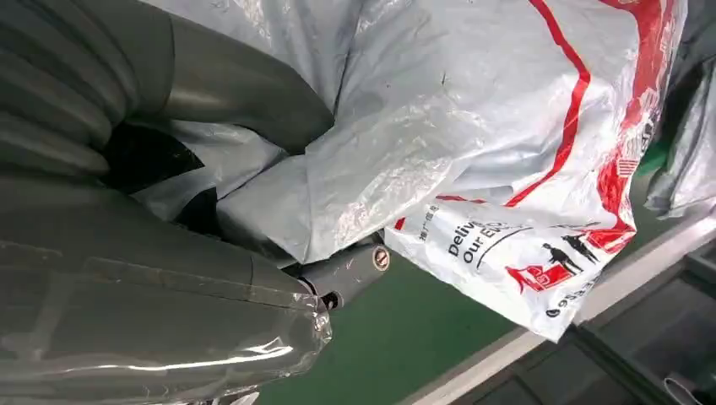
Question: checking depth order, the point at column 673, row 278 or the point at column 642, row 386 nearer the camera?
Answer: the point at column 642, row 386

Question: Depth estimate for the point at column 668, row 113, please.
Answer: roughly 0.36 m

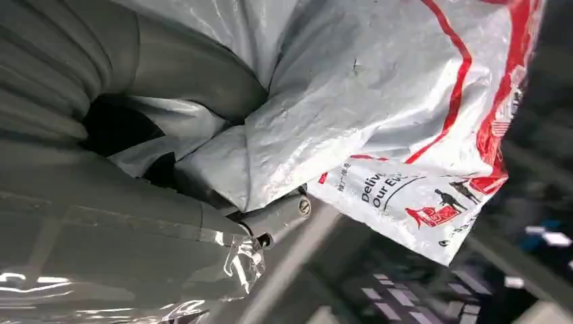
Question: checking depth order, the point at column 557, row 298 or the point at column 388, row 302 nearer the camera?
Answer: the point at column 557, row 298

Question: Depth estimate for the point at column 308, row 287, please.
Answer: roughly 3.08 m

